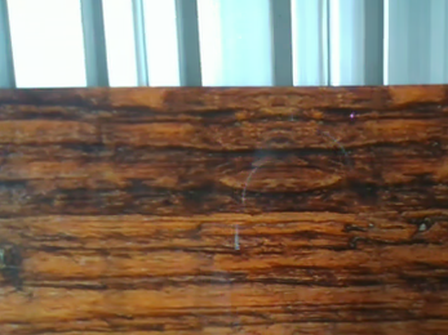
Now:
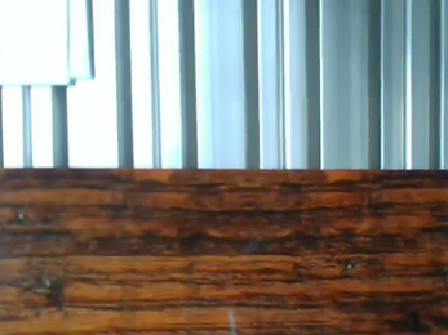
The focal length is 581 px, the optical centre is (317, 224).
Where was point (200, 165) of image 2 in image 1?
[206, 82]
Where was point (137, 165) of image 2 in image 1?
[114, 83]
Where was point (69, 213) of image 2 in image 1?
[21, 155]
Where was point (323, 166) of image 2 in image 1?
[387, 81]
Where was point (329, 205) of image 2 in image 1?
[396, 139]
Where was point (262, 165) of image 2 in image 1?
[297, 81]
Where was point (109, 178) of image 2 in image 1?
[74, 103]
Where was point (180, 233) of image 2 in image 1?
[180, 183]
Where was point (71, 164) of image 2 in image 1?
[19, 83]
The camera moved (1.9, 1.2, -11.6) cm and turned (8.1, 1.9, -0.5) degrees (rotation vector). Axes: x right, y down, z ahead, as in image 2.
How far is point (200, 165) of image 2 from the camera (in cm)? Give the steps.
In image 1: (206, 82)
Lens distortion: small
Without the rotation = (206, 82) rotated by (-8.1, -1.9, 0.5) degrees = (190, 165)
Shift in x = 190 - 200 = -10 px
Pixels from centre = 190 - 317 = -127 px
Depth = (focal length · move right - pixels from centre · move ahead) / shift = (581 · 1.9 - (-127) · (-11.6)) / (-10) = (1103.9 - 1473.2) / (-10) = -369.3 / (-10) = 36.9 cm
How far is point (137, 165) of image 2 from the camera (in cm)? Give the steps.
In image 1: (114, 83)
Lens distortion: small
Without the rotation = (114, 83) rotated by (-8.1, -1.9, 0.5) degrees = (98, 165)
Shift in x = 98 - 137 = -39 px
Pixels from centre = 98 - 317 = -219 px
Depth = (focal length · move right - pixels from centre · move ahead) / shift = (581 · 1.9 - (-219) · (-11.6)) / (-39) = (1103.9 - 2540.4) / (-39) = -1436.5 / (-39) = 36.8 cm
